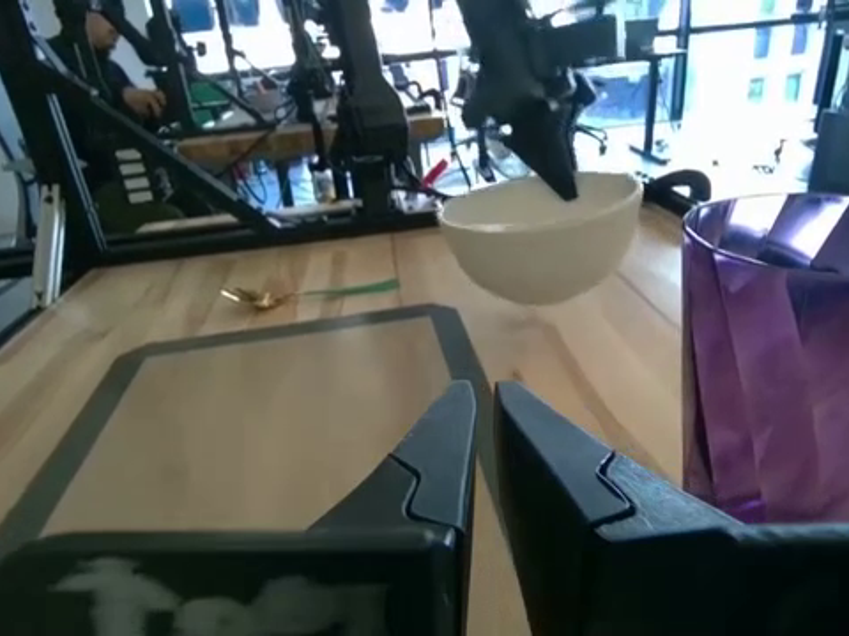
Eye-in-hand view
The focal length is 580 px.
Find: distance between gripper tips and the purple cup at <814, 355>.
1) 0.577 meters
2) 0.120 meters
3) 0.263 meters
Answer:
2
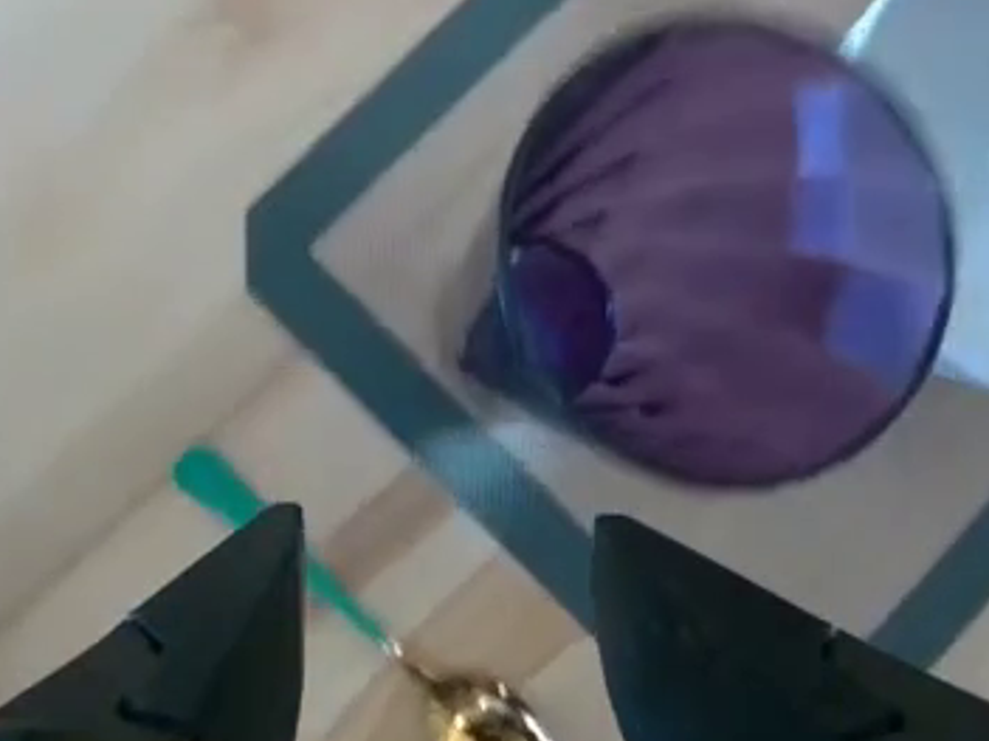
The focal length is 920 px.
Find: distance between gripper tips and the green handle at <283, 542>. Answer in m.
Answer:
0.025 meters
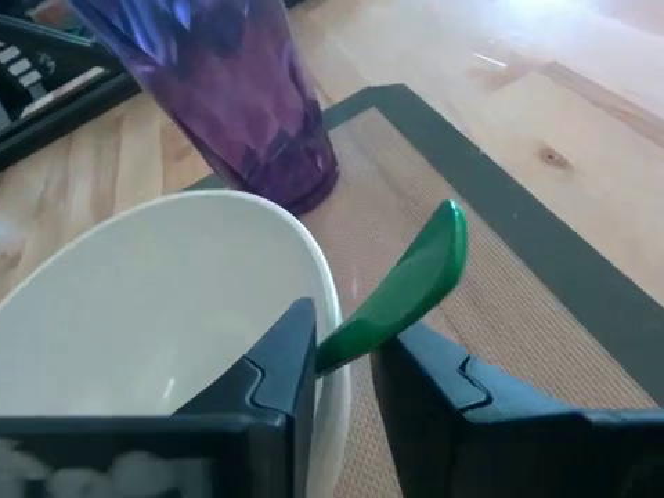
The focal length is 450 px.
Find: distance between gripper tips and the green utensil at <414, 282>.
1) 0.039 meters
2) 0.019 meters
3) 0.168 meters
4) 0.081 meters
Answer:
1
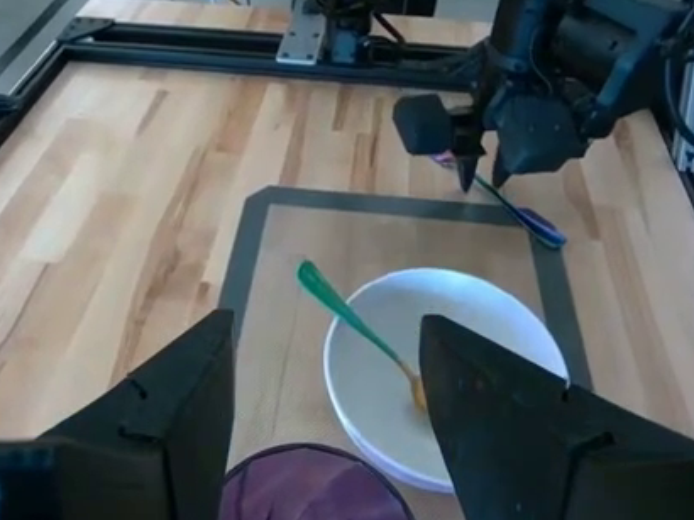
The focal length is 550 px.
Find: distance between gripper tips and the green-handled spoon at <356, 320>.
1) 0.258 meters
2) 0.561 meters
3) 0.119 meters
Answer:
1
